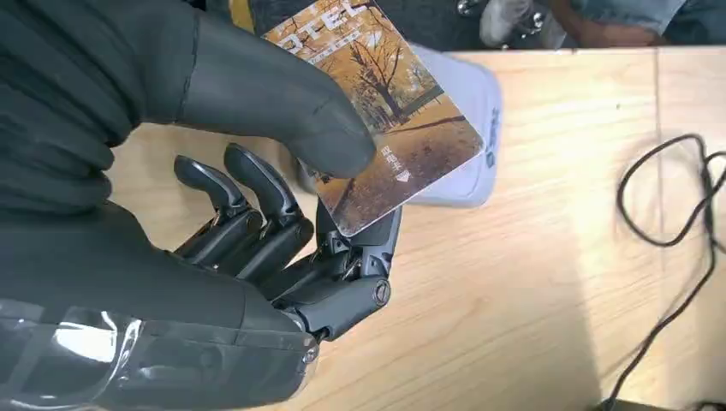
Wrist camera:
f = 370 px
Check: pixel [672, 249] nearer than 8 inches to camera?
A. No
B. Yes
A

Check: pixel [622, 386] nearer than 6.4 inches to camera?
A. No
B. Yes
A

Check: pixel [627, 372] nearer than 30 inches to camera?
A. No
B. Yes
B

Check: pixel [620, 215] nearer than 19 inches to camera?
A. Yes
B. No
A

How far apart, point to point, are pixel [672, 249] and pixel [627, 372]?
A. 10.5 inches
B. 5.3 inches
B

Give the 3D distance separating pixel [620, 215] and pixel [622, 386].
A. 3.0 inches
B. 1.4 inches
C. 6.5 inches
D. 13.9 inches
C

